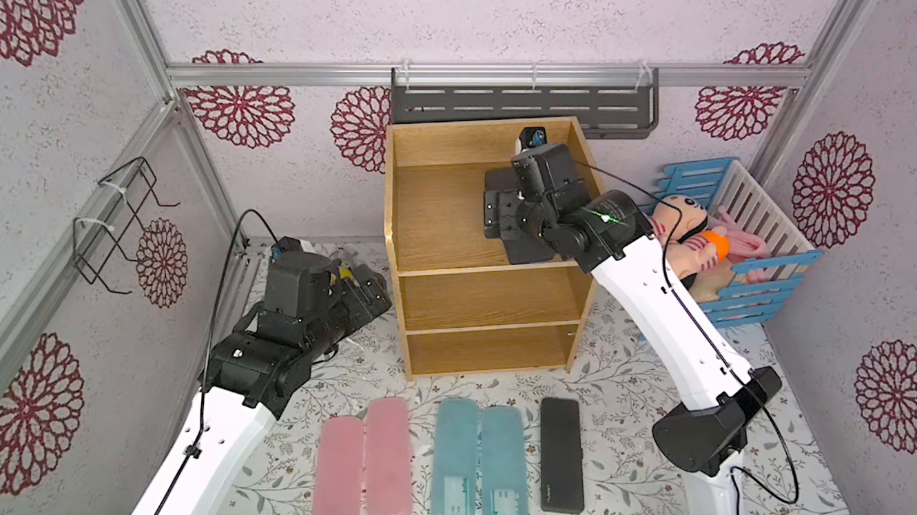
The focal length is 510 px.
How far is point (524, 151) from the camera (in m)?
0.579
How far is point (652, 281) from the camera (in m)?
0.522
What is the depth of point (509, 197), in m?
0.688
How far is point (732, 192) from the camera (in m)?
1.120
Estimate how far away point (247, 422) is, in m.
0.455
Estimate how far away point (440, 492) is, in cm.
84.8
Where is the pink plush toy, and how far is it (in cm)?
(743, 245), 104.7 cm
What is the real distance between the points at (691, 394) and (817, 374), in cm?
63.6
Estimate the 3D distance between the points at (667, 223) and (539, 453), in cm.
56.0
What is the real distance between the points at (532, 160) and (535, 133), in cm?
10.8
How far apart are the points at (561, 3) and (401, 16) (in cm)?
27.6
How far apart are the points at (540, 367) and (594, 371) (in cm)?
11.2
